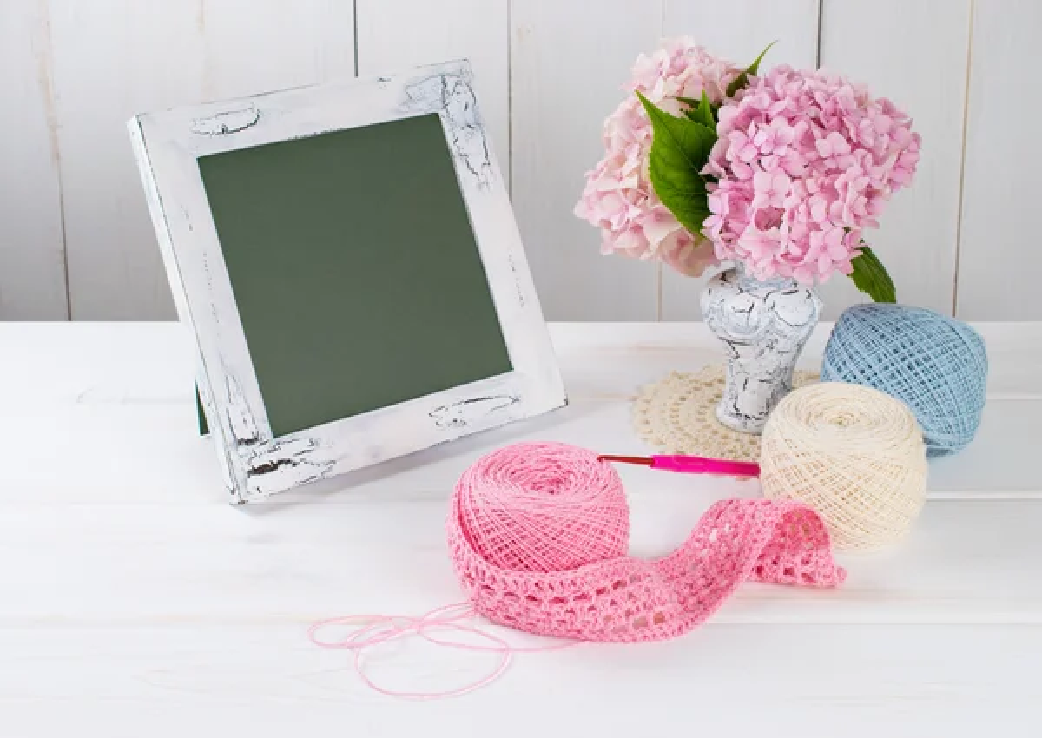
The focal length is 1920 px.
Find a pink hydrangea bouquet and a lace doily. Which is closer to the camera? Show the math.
Pink hydrangea bouquet: pixel (749, 171), depth ≈ 101.2 cm
Lace doily: pixel (695, 415), depth ≈ 114.5 cm
Depths: 101.2 < 114.5
Closer: pink hydrangea bouquet
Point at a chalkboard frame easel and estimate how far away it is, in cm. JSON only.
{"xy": [223, 318], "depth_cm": 102.9}
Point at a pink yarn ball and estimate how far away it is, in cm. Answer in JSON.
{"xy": [542, 507], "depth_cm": 91.0}
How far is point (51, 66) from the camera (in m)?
1.430
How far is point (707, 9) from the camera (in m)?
1.418
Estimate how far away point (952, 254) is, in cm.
148.4
